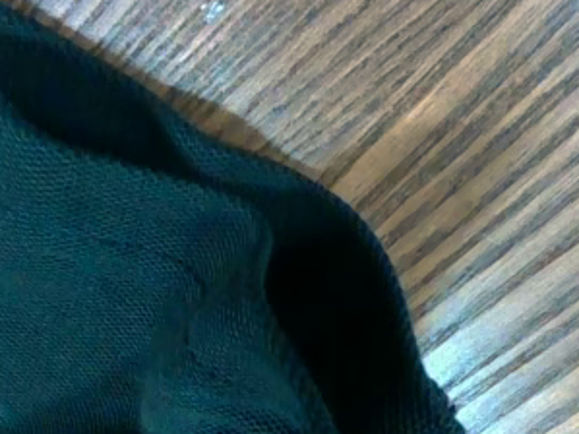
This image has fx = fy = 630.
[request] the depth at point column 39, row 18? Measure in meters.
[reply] roughly 0.085 meters
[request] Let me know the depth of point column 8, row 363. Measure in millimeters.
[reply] roughly 107 millimeters
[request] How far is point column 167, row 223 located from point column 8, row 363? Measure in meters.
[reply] roughly 0.039 meters
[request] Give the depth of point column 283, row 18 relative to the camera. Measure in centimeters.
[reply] roughly 8.1 centimeters
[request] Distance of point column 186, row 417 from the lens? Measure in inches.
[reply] roughly 4.0 inches
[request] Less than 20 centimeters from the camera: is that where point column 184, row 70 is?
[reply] yes
